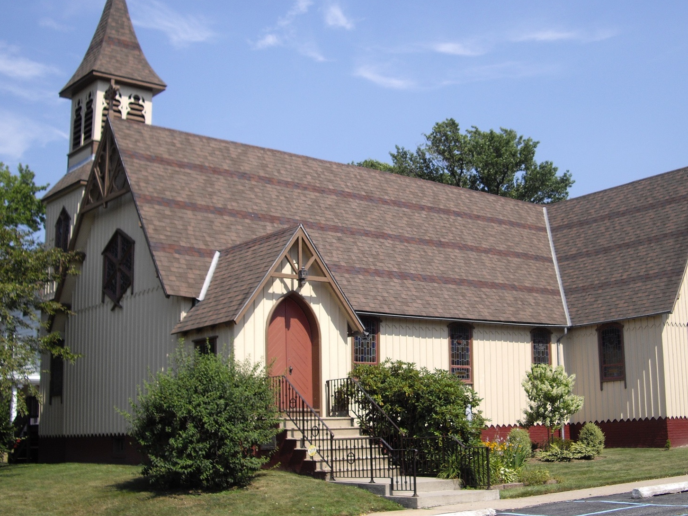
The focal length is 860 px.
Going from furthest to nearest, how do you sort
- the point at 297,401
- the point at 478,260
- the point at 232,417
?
1. the point at 478,260
2. the point at 297,401
3. the point at 232,417

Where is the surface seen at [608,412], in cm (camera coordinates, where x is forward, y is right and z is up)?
(2742, 848, -495)

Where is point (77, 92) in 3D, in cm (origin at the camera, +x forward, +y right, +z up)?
(3148, -965, 601)

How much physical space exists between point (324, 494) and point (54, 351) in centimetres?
961

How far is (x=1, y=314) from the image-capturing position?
21.7m

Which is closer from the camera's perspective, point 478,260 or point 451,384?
point 451,384

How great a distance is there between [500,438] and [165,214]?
12.0 m

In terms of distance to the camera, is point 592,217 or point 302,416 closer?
point 302,416

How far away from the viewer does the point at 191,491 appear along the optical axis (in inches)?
618

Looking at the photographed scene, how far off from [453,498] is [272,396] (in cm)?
397

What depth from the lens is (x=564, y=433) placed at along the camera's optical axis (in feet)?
93.3

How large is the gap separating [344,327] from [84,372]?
8.72m

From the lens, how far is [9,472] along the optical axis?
21698 millimetres

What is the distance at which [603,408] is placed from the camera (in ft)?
90.5

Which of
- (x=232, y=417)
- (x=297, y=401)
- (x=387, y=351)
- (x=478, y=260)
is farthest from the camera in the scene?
(x=478, y=260)

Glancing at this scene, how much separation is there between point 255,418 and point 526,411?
11305 millimetres

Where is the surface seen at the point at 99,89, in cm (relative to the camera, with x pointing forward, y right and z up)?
(3029, -852, 590)

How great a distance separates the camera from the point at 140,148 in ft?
78.6

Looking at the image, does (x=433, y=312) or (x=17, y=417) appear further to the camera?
(x=17, y=417)

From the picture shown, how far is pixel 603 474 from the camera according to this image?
19.1 m

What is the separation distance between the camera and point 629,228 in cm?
2997

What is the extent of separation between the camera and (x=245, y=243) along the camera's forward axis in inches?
843

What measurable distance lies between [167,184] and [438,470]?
1092cm
